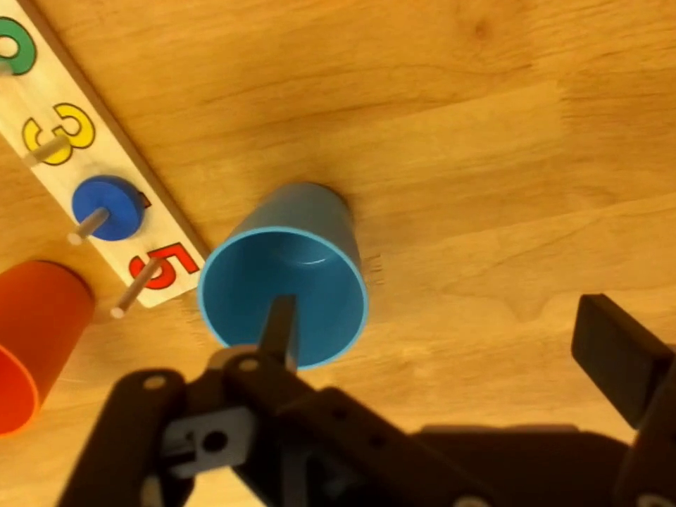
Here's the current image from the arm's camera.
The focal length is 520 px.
Prompt: Point column 218, row 458 and point column 306, row 103: distance in millimetres? Answer in JSON.
Response: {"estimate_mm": 206}

Prompt: Which has the lower depth value, point column 337, row 401 or point column 1, row 302? Answer in JSON.
Response: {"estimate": "point column 337, row 401"}

Prompt: Estimate the distance that separates point column 341, row 192 and the blue disc at column 112, row 205. Report lengths in millimetres. Answer in JSON.
Response: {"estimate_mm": 127}

Prompt: How far into the scene is point column 591, row 408, counting from the camera in millimetres? Answer in JSON.
Response: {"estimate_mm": 367}

Prompt: For point column 306, row 103 and point column 218, row 458, which is farther from the camera? Answer in JSON.
Response: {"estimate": "point column 306, row 103"}

Prompt: distance from camera to point column 47, row 326 in millimetres? Answer in JSON.
Response: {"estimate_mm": 292}

Prompt: How far does the camera sit from the blue disc at column 112, row 205 in millimetres? Answer in JSON.
Response: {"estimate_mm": 288}

Prompt: For the log: distance between point column 591, row 408 and point column 47, row 326 in millimetres? Answer in JSON.
Response: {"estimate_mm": 359}

